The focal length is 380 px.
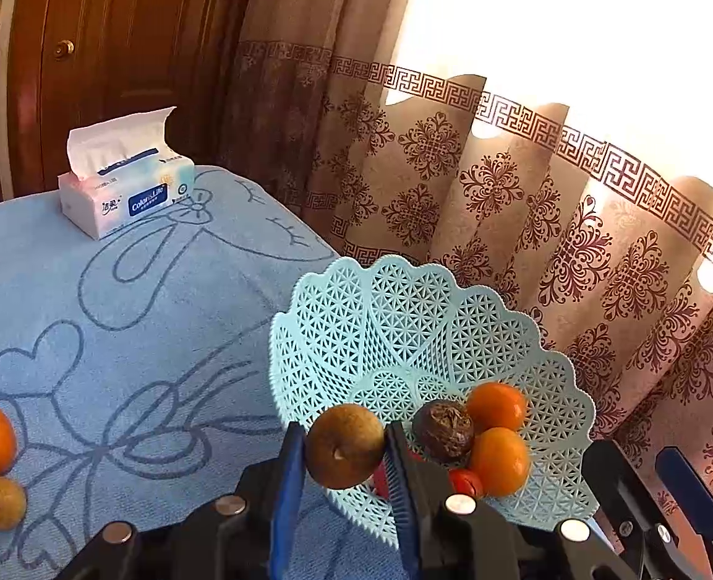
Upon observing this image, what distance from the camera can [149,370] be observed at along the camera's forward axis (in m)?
0.21

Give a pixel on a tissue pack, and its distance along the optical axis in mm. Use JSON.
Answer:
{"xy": [127, 187], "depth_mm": 300}

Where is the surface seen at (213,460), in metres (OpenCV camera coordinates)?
(-0.075, 0.088, 0.174)

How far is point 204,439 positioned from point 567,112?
0.59 meters

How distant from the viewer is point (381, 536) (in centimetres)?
11.5

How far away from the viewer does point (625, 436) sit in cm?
37.9

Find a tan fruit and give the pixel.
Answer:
(2, 502)

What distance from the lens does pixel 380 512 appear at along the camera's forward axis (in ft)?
0.52

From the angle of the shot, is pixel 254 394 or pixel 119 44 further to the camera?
pixel 119 44

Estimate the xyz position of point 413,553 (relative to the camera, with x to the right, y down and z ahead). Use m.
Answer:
(0.012, 0.052, 0.062)

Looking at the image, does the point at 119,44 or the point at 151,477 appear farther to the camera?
the point at 119,44

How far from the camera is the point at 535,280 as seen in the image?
512mm

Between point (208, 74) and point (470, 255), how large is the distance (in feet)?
3.50

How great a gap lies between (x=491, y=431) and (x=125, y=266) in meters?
0.30

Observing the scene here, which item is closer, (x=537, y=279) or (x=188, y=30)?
(x=537, y=279)

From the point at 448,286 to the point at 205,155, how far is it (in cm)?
123.2

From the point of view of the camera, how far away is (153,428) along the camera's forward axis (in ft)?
0.58

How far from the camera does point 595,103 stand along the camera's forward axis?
1.276ft

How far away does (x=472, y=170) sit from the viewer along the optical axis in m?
0.55

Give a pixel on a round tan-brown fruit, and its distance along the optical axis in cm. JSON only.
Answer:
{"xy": [345, 445], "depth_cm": 10.3}

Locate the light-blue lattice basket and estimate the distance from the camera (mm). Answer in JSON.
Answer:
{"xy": [410, 323], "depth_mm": 281}
